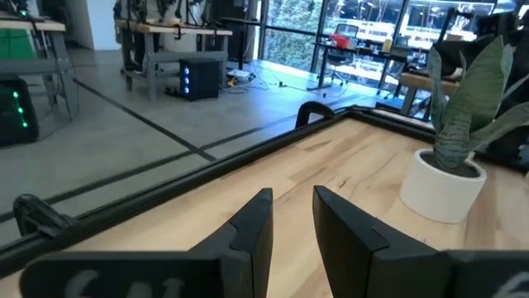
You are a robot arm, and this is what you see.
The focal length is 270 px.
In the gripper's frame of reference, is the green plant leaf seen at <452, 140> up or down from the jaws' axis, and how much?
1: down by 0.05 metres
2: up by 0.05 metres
1

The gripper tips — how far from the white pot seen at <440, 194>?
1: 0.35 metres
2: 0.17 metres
1

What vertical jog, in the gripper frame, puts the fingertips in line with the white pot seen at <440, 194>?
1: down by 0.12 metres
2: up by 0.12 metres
1

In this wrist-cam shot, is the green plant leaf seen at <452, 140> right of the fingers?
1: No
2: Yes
2

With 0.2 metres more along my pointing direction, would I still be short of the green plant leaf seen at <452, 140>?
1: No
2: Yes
2

